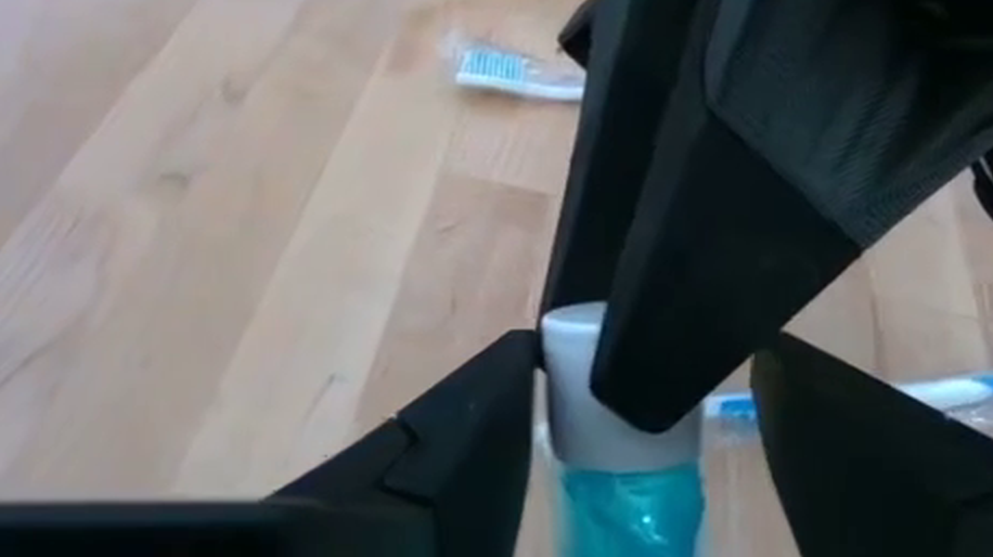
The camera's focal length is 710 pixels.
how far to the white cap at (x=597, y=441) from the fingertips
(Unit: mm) 19 millimeters
